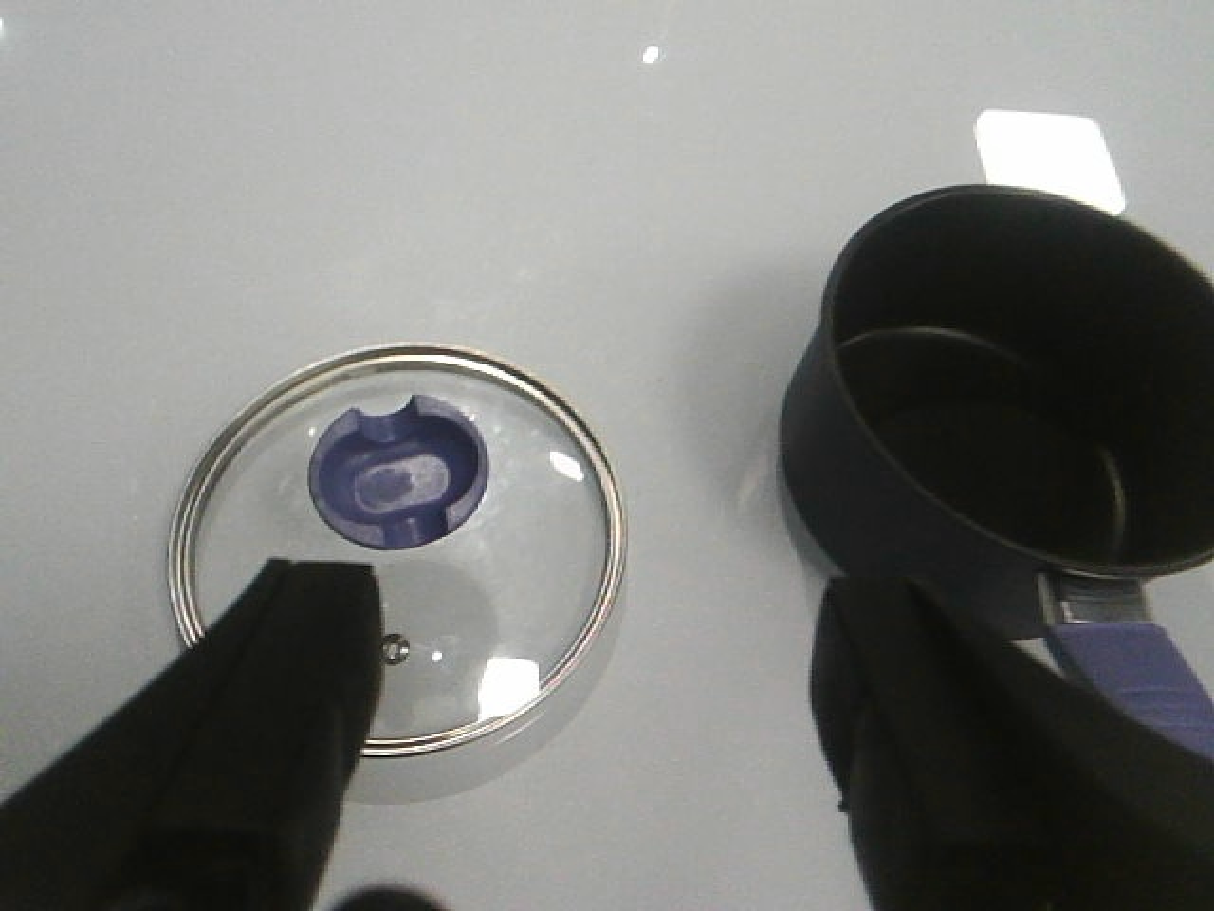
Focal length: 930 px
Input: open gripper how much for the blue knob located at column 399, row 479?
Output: Around 6.0 cm.
